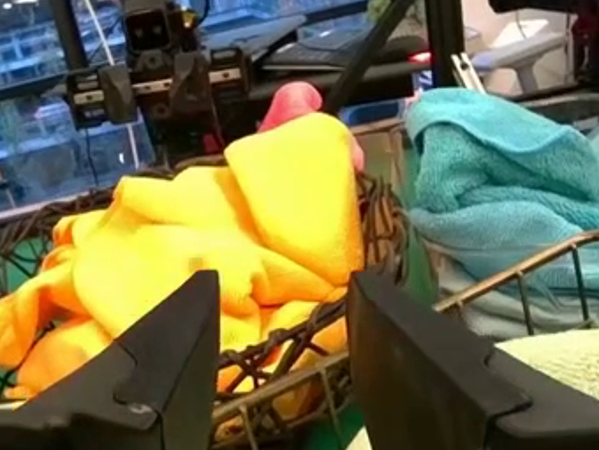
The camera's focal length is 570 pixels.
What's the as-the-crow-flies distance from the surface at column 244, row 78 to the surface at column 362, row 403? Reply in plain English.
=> In the real scene, the surface at column 244, row 78 and the surface at column 362, row 403 are separated by 525 mm, point to point.
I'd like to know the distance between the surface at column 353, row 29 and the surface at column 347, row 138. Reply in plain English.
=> As the crow flies, the surface at column 353, row 29 to the surface at column 347, row 138 is 1030 mm.
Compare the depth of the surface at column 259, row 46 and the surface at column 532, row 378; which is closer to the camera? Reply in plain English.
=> For the surface at column 259, row 46 versus the surface at column 532, row 378, closer to the camera is the surface at column 532, row 378.
